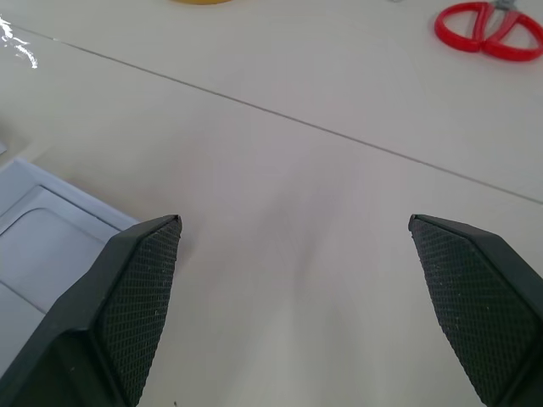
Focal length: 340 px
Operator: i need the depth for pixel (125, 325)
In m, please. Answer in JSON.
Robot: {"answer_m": 0.064}
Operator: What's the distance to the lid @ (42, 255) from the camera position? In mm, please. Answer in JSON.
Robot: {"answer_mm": 183}
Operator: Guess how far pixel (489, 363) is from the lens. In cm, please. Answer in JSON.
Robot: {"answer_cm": 6.6}
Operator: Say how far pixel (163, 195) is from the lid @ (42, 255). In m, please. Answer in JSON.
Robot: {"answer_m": 0.072}
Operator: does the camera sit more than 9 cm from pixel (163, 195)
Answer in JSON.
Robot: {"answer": true}
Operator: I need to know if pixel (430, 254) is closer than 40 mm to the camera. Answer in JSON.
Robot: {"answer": false}
